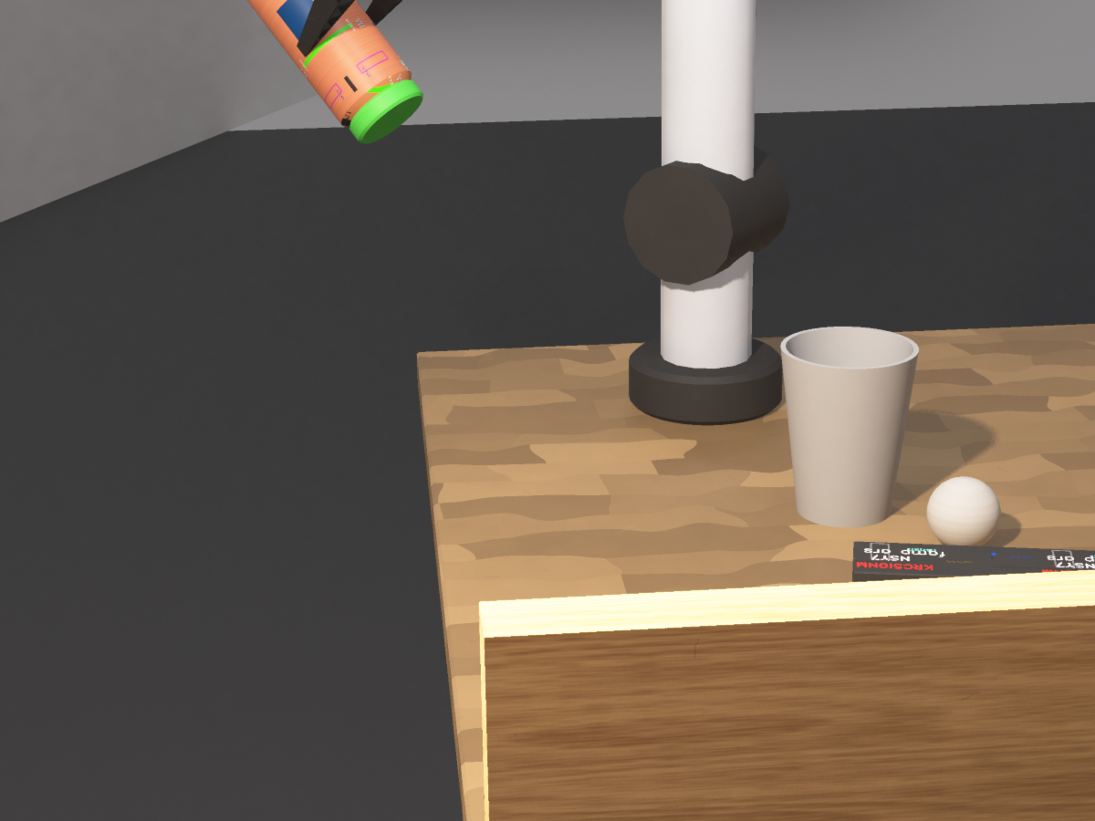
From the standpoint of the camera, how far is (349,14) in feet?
5.058

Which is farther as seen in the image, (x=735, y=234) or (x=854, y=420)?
(x=735, y=234)

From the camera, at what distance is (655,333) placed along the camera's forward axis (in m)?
3.809

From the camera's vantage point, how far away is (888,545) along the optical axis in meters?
1.156

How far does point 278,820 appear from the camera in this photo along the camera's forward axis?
2.230 metres

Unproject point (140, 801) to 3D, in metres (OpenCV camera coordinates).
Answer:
(-0.440, 0.422, 2.272)

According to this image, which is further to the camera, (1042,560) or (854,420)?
(854,420)

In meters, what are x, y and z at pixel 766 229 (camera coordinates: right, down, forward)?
(0.149, -0.124, 1.438)

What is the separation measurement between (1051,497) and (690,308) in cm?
28.0

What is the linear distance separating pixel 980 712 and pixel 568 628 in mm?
105

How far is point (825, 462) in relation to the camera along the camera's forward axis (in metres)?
1.256

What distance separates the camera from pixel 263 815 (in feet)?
7.346

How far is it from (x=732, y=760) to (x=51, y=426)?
299.9cm

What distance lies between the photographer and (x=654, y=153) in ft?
16.988

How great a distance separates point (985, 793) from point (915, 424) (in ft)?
3.053

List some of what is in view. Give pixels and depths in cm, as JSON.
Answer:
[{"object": "ball", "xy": [964, 512], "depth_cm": 121.4}]

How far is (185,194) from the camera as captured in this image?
15.910 ft
